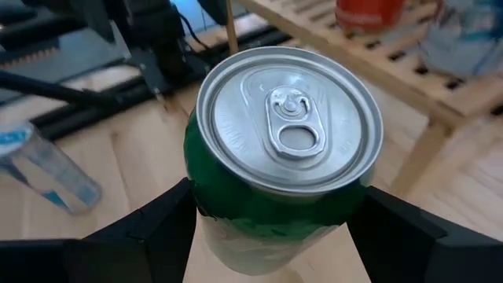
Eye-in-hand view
(1) Which would a lidar pulse from the camera bounce back from later: the red fanta can at [364, 16] or the green sprite can at [281, 146]?
Solution: The red fanta can.
(2) Is it wrong to say the green sprite can at [281, 146] isn't to the left of the red fanta can at [364, 16]?
Solution: Yes.
(3) Quick one: tapping the red fanta can at [364, 16] to move it nearer the green sprite can at [281, 146]. left or right side, as seen in the image?
Solution: Right.
(4) When a scanner sweeps this picture from top to bottom, does it reach the red fanta can at [364, 16] earlier than the lid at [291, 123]?
Solution: Yes.
(5) In a NumPy image array indexed as img[row, col] with row 0 at the top, is the row index of the lid smaller than that of the red fanta can at [364, 16]?
Solution: No.
